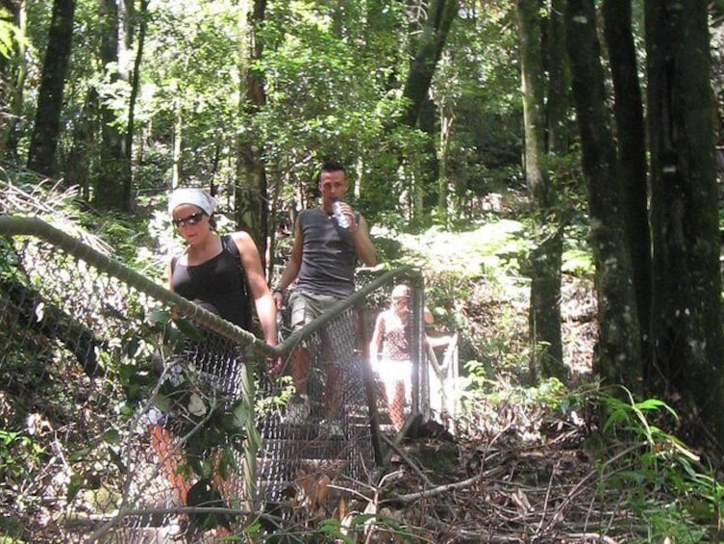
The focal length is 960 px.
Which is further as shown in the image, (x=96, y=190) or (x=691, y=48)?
(x=96, y=190)

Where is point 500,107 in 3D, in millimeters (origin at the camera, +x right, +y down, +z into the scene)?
(3337, -3963, 23016)

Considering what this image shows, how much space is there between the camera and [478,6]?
22.3 meters

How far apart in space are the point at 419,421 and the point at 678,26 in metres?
3.41

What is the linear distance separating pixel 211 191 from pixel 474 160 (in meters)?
12.8

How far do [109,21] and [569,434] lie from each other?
1632cm

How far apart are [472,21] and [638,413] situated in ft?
58.4

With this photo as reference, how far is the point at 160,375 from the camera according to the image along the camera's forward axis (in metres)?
3.12

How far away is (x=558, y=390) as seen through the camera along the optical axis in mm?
8671

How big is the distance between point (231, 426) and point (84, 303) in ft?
2.49

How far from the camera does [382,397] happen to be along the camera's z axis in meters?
6.38

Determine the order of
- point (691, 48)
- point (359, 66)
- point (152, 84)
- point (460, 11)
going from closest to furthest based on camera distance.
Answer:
point (691, 48), point (359, 66), point (152, 84), point (460, 11)

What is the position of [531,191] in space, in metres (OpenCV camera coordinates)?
(2.08, -0.99, 11.71)

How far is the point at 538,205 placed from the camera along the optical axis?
38.3 feet

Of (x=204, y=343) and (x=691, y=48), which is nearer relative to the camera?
(x=204, y=343)

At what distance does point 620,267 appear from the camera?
7.68m

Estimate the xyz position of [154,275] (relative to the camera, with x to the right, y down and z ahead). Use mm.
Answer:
(-2235, 41, 10311)

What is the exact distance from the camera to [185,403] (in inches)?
129

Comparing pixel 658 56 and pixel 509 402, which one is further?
pixel 509 402

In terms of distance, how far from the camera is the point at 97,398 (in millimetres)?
2996

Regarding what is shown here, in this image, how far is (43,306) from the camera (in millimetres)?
2735

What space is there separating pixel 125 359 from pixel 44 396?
38cm

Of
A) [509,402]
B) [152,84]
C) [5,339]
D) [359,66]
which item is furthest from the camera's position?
[152,84]
